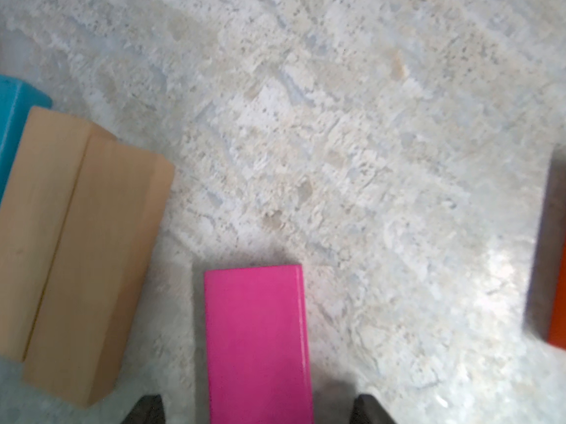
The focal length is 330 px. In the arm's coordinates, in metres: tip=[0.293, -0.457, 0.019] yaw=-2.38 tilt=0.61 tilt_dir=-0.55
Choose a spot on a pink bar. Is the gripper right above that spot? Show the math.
Pink bar: at (259, 362)
Going straight down, the gripper lands at: (254, 410)
Offset right in the image ~ 0.002 m
Offset up in the image ~ 0.014 m
Image right, in the arm's axes = (cos(yaw), sin(yaw)) = (cos(-2.38), sin(-2.38)) = (-0.724, -0.690)
Image up, in the arm's axes = (-sin(yaw), cos(yaw)) = (0.690, -0.724)
Move = offset right * image right + offset up * image up = 0.002 * (-0.724, -0.690) + 0.014 * (0.690, -0.724) = (0.008, -0.012) m
Target = tip + move = (0.293, -0.457) + (0.008, -0.012) = (0.301, -0.469) m
Length of the move = sqrt(0.008**2 + (-0.012)**2) = 0.014 m
Lined up (within 0.02 m)? 0.014 < 0.02, so yes
